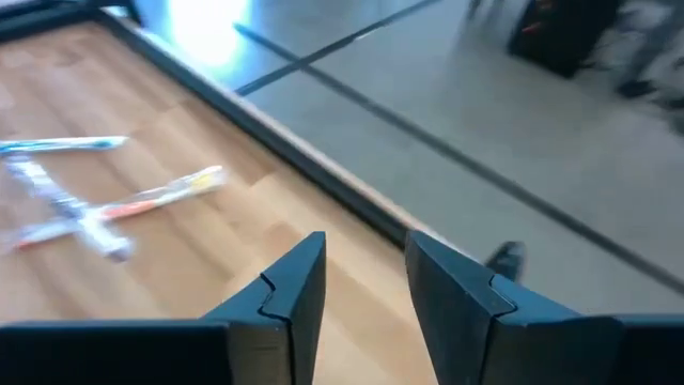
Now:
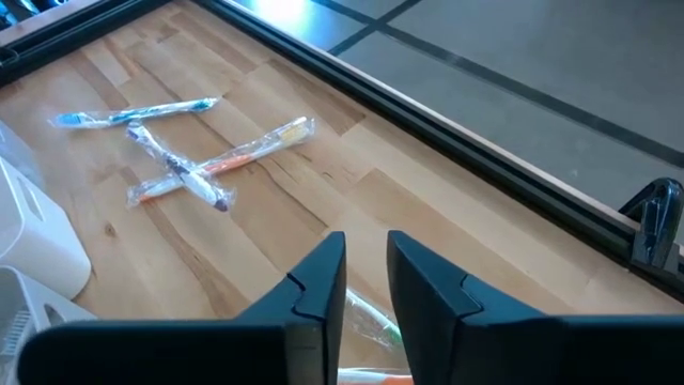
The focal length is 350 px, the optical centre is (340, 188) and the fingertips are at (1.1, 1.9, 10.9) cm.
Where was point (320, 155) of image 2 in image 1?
[228, 205]
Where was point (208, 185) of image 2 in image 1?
[105, 232]
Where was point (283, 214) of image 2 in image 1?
[186, 265]
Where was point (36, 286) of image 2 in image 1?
out of view
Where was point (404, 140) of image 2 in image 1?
[311, 195]
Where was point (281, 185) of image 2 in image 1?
[186, 234]
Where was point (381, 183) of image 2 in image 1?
[287, 236]
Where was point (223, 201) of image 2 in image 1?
[121, 250]
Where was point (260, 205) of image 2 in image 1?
[162, 256]
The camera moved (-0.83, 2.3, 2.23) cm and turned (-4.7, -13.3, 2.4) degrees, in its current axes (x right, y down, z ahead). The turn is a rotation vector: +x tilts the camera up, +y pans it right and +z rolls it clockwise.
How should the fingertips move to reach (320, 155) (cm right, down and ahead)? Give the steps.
Same point in image 1: (228, 205)
Lens distortion: small
Corrected for the turn = (228, 205) rotated by (4.7, 13.3, -2.4) degrees = (313, 179)
Parallax in y = 179 − 155 = 24 px
Pixels from centre = 179 − 188 = -9 px
Depth = (focal length × move down − pixels from centre × move ahead) ÷ parallax = (350 × 2.3 − (-9) × 2.23) ÷ 24 = (805 − (-20.07)) ÷ 24 = 825.07 ÷ 24 = 34.4 cm
Right of the camera = (x − centre x) × depth ÷ focal length = (320 − 340) × 34.4 ÷ 350 = -2.0 cm
Down from the camera = (y − centre y) × depth ÷ focal length = (155 − 188) × 34.4 ÷ 350 = -3.2 cm
Offset = (right, down, depth) − fingertips = (-2.0, -3.2, 34.4) − (1.1, 1.9, 10.9) = (-3.1, -5.1, 23.5) cm
Between the fingers? no
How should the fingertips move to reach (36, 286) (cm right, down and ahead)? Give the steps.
Same point in image 1: out of view, so can't triangulate
Depth by eye ≈ 22.9 cm
Right of the camera ≈ -20.2 cm
Down from the camera ≈ 6.5 cm
Offset = (right, down, depth) − fingertips = (-20.2, 6.5, 22.9) − (1.1, 1.9, 10.9) = (-21.3, 4.6, 12.0) cm
Between the fingers? no
